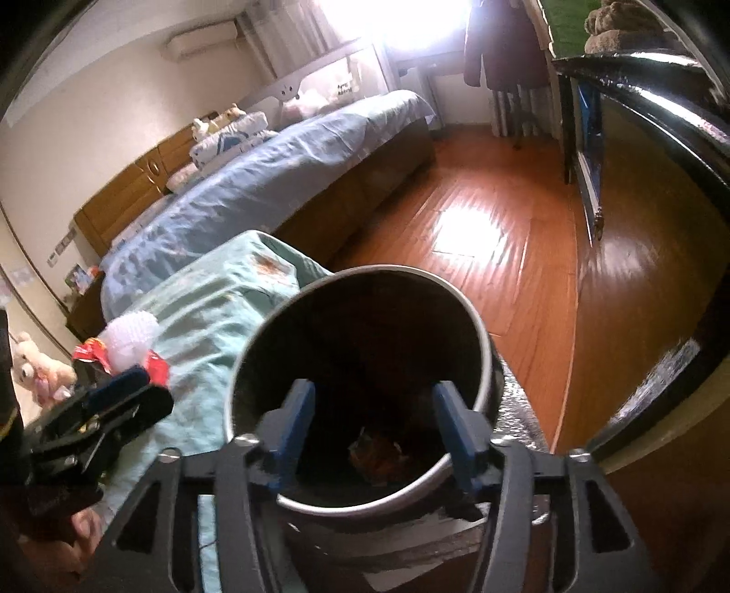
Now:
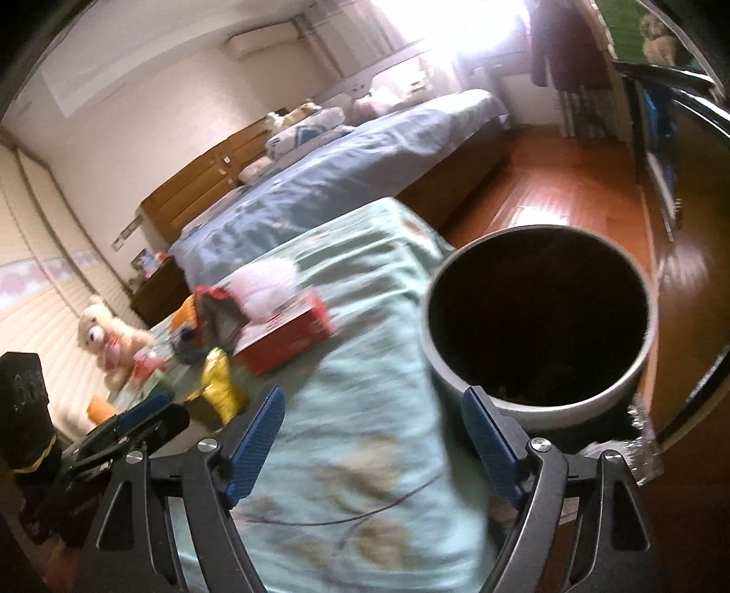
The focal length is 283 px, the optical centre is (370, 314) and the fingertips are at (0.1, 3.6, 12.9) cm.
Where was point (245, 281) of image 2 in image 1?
[113, 337]
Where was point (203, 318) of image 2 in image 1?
[80, 376]
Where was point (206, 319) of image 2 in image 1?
[82, 378]
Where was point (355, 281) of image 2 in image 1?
[191, 338]
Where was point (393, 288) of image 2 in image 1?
[211, 352]
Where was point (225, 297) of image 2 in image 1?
[91, 358]
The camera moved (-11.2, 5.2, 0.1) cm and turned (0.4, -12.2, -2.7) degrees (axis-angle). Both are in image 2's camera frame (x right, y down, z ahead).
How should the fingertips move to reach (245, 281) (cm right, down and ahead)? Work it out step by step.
Same point in image 1: (113, 337)
Lens distortion: too large to triangulate
Estimated depth ≈ 28.7 cm
Right of the camera ≈ -13.6 cm
Down from the camera ≈ -3.6 cm
Offset = (right, down, depth) − fingertips = (-13.6, -3.6, 28.7) − (0.1, 3.6, 12.9) = (-13.7, -7.2, 15.8) cm
Between the fingers? no
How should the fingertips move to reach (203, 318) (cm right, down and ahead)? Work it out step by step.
Same point in image 1: (80, 376)
Lens distortion: too large to triangulate
Estimated depth ≈ 24.0 cm
Right of the camera ≈ -16.2 cm
Down from the camera ≈ 0.4 cm
Offset = (right, down, depth) − fingertips = (-16.2, 0.4, 24.0) − (0.1, 3.6, 12.9) = (-16.3, -3.2, 11.1) cm
Between the fingers? no
